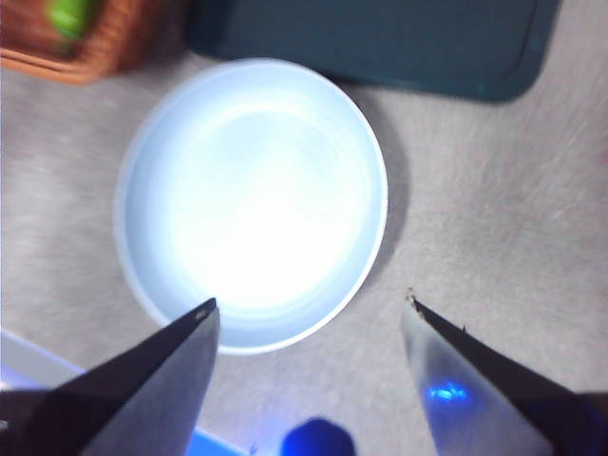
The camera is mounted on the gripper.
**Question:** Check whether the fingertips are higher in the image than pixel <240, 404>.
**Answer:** yes

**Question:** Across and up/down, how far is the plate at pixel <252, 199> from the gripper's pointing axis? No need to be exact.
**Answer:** 4 centimeters to the left and 2 centimeters down

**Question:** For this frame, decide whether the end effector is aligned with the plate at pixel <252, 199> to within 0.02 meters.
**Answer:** no

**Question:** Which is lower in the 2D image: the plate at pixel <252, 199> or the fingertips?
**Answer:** the fingertips

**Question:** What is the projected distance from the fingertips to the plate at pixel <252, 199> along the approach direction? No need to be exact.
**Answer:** about 19 centimeters

